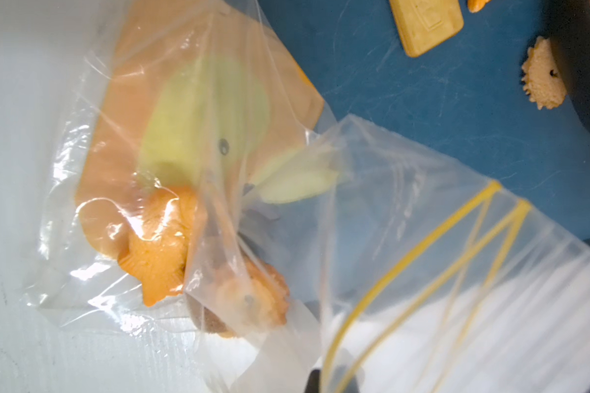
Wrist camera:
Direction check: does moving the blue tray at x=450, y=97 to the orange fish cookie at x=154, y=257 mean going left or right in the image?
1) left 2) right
1) left
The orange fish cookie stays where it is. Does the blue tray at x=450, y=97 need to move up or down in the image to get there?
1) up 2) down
2) down
